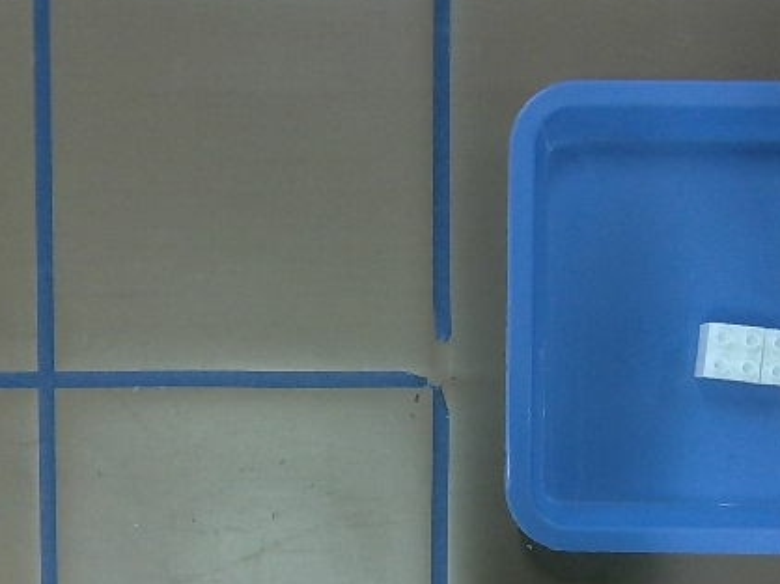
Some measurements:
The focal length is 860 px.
Operator: What would you say the width of the block at (726, 349) is in mm? A rough figure will do. Leave out the unit.
Robot: 36
Operator: What is the depth value of the block at (726, 349) in mm? A rough figure will do. Leave out the unit.
Robot: 503
